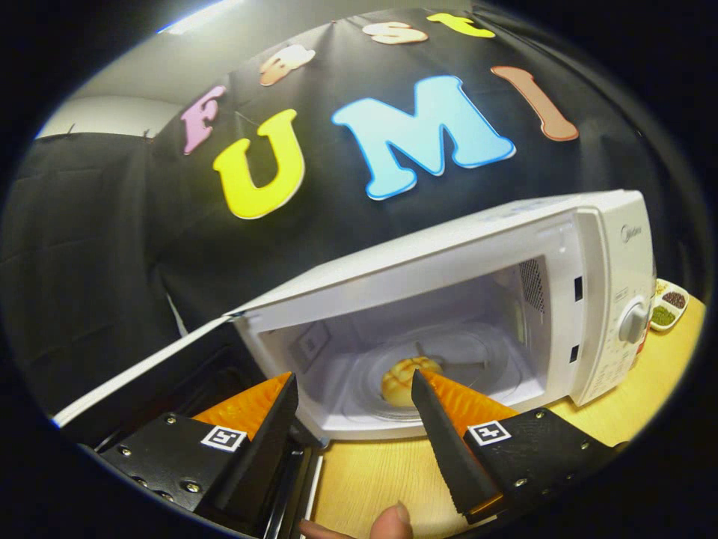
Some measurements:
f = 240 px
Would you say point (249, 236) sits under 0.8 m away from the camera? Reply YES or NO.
YES
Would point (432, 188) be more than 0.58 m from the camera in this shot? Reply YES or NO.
NO
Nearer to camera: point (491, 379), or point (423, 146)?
Point (491, 379)
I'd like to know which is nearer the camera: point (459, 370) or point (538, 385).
Point (538, 385)
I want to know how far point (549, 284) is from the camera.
About 0.143 m
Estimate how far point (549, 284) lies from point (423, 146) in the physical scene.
About 0.413 m
